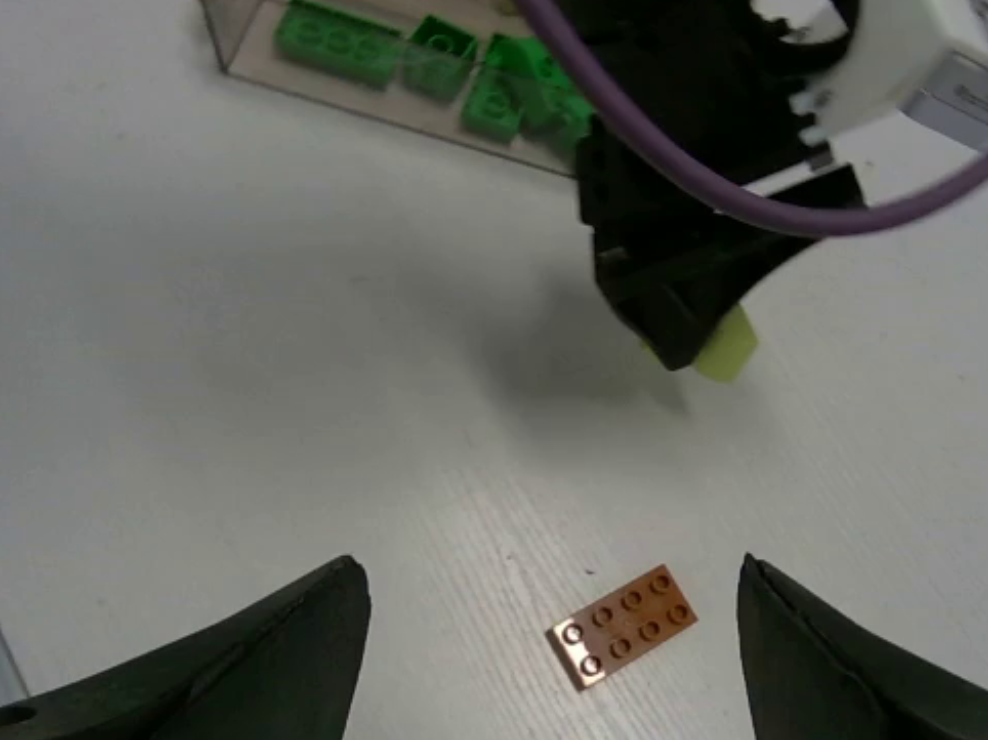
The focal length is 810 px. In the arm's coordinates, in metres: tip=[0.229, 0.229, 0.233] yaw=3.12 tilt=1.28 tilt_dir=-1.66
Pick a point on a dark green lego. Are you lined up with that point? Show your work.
Dark green lego: pixel (345, 46)
Going straight down, the gripper lands at: (461, 714)
Error right in the picture ≈ -0.088 m
Error up in the picture ≈ 0.345 m
Picture right, in the arm's axes = (cos(yaw), sin(yaw)) = (cos(3.12), sin(3.12)) = (-1.000, 0.022)
Picture up, in the arm's axes = (-sin(yaw), cos(yaw)) = (-0.022, -1.000)
Move = error right · picture right + error up · picture up = -0.088 · (-1.000, 0.022) + 0.345 · (-0.022, -1.000) = (0.080, -0.347) m
Target = tip + move = (0.229, 0.229) + (0.080, -0.347) = (0.309, -0.118) m
Distance to move = √(0.080² + (-0.347)²) = 0.356 m
Lined up (within 0.02 m)? 0.356 ≥ 0.02, so no
